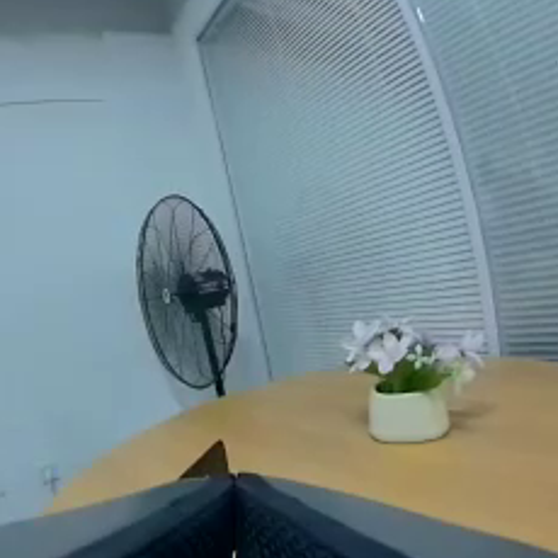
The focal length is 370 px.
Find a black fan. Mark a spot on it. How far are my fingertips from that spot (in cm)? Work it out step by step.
Where the fingertips would meet: at (211, 466), depth ≈ 10.7 cm
Black fan: at (188, 292), depth ≈ 144.9 cm
Ahead = object depth - fingertip depth = 144.9 - 10.7 = 134.2 cm
Right of the fingertips ≈ -17.8 cm
Down from the fingertips ≈ -6.0 cm
Distance = √(ahead² + right² + down²) = √(134.2² + (-17.8)² + (-6.0)²) = 135.5 cm
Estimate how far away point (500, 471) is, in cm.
36.1
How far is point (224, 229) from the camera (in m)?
1.80
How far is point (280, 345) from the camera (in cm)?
165.3
